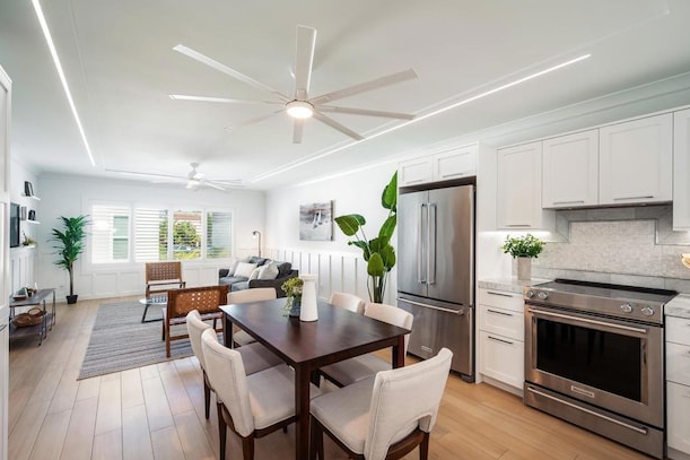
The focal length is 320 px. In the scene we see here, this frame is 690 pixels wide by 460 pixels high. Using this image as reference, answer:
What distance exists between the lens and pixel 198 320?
2081 millimetres

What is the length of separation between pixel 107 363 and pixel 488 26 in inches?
182

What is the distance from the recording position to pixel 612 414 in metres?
2.27

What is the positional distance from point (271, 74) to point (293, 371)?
2.18m

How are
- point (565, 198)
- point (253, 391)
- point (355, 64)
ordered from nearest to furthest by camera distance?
point (253, 391)
point (355, 64)
point (565, 198)

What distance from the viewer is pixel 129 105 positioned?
117 inches

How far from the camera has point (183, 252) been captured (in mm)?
7684

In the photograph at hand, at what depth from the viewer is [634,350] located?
2.21 m

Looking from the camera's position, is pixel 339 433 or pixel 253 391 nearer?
pixel 339 433

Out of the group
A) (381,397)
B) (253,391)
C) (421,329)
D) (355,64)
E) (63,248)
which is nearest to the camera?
(381,397)

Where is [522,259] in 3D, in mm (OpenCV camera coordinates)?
(1776, 295, 3187)

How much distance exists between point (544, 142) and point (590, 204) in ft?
2.18

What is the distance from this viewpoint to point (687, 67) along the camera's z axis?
90.9 inches

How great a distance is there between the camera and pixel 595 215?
293 cm

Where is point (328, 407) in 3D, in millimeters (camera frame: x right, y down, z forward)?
(-93, 973, 1724)

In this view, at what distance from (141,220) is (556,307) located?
7912 mm

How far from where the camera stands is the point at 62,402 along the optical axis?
2644 millimetres

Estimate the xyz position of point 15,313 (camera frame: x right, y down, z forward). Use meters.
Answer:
(-5.11, 1.30, 4.82)

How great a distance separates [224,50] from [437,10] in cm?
136

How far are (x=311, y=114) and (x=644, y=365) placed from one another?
2.83 metres

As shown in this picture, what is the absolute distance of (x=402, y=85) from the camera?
102 inches

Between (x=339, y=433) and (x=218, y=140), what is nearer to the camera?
(x=339, y=433)

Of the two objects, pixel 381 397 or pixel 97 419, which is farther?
pixel 97 419
